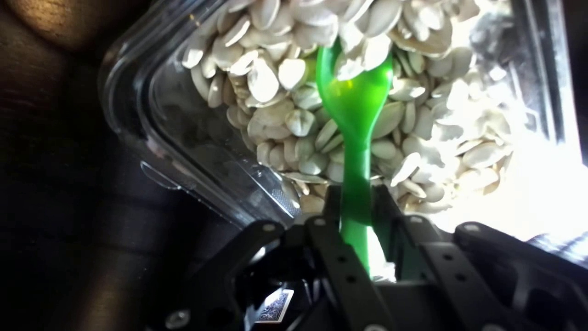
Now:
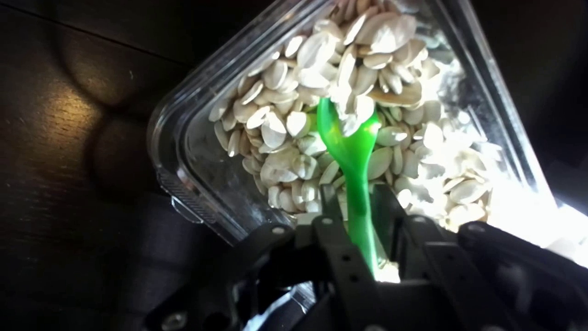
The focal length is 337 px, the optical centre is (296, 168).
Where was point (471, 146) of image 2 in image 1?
[499, 105]
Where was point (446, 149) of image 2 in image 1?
[469, 109]
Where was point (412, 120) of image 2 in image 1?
[436, 72]
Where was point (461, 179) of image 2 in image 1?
[479, 141]
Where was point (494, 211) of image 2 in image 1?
[508, 176]
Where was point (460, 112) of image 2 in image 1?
[496, 67]
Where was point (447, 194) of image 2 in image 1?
[460, 156]
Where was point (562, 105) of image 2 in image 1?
out of view
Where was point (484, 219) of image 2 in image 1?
[496, 184]
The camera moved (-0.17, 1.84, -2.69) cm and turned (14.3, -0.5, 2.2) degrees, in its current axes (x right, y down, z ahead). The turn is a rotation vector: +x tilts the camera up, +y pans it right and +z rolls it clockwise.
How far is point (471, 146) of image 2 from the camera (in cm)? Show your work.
Match in image 1: (499, 105)
Lens distortion: small
Corrected for the turn = (499, 105) rotated by (-14.3, 0.5, -2.2) degrees = (498, 182)
Shift in y = 182 − 146 = 36 px
Pixels from centre = 182 − 168 = 14 px
Depth = (focal length × move down − pixels from centre × move ahead) ÷ shift = (337 × 1.84 − 14 × (-2.69)) ÷ 36 = (620.08 − (-37.66)) ÷ 36 = 657.74 ÷ 36 = 18.3 cm
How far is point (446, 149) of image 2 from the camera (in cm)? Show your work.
Match in image 1: (469, 109)
Lens distortion: small
Corrected for the turn = (469, 109) rotated by (-14.3, 0.5, -2.2) degrees = (469, 187)
Shift in y = 187 − 149 = 38 px
Pixels from centre = 187 − 168 = 19 px
Depth = (focal length × move down − pixels from centre × move ahead) ÷ shift = (337 × 1.84 − 19 × (-2.69)) ÷ 38 = (620.08 − (-51.11)) ÷ 38 = 671.19 ÷ 38 = 17.7 cm
